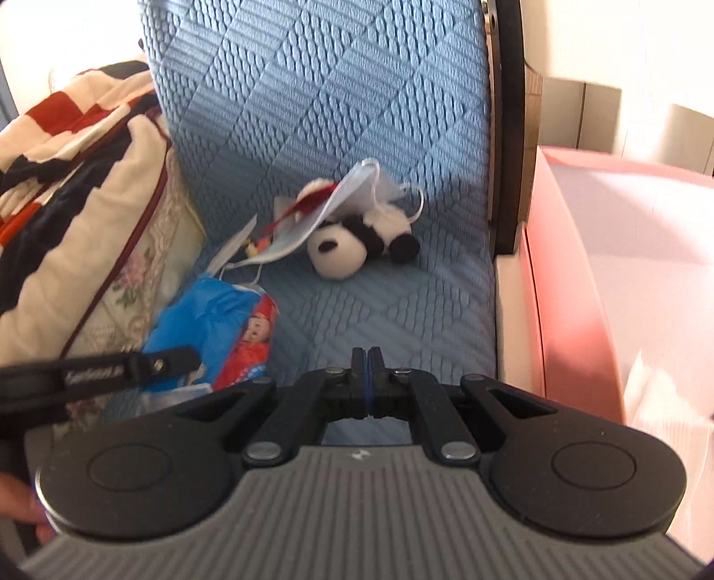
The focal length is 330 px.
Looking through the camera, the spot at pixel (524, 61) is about 20.5 cm away.
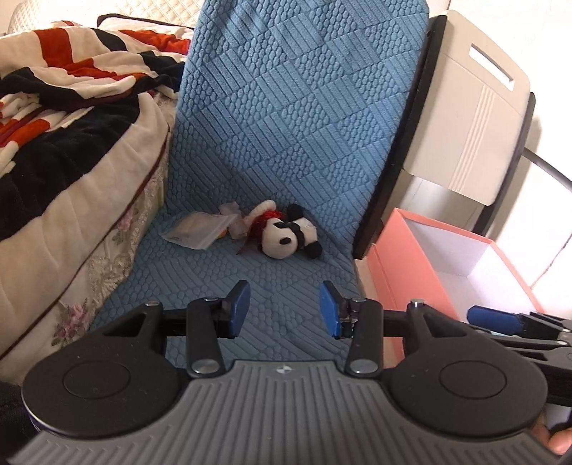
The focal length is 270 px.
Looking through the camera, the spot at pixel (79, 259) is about 20.1 cm away.
